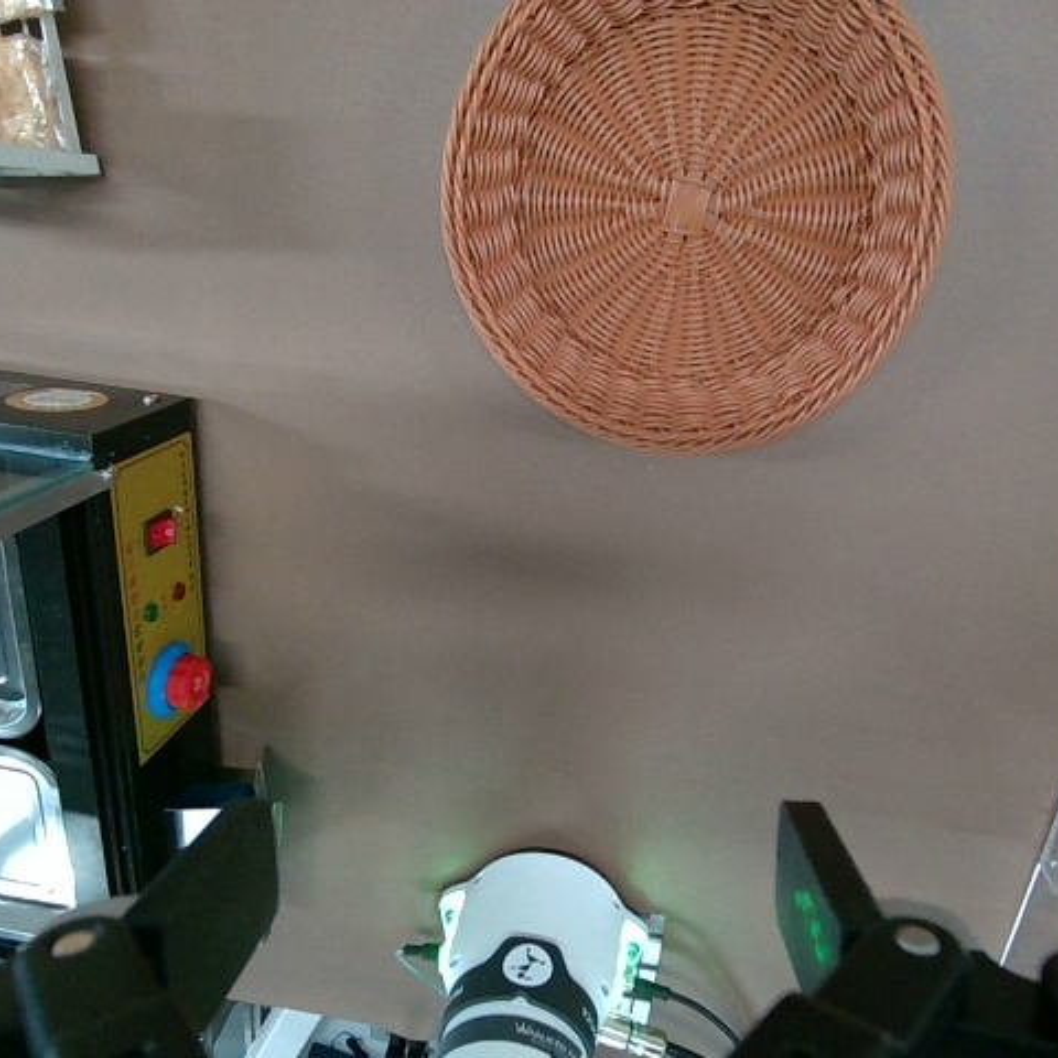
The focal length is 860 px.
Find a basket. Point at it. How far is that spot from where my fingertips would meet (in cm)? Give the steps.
Where the fingertips would meet: at (533, 814), depth ≈ 16.3 cm
Basket: at (695, 192), depth ≈ 53.3 cm
Forward = object depth - fingertip depth = 53.3 - 16.3 = 37.0 cm
Right of the fingertips ≈ 7.4 cm
Down from the fingertips ≈ -27.0 cm
Straight-line distance = √(forward² + right² + down²) = √(37.0² + 7.4² + (-27.0)²) = 46.4 cm
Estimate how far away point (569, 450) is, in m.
0.611
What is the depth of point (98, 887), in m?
0.654
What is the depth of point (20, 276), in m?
0.611
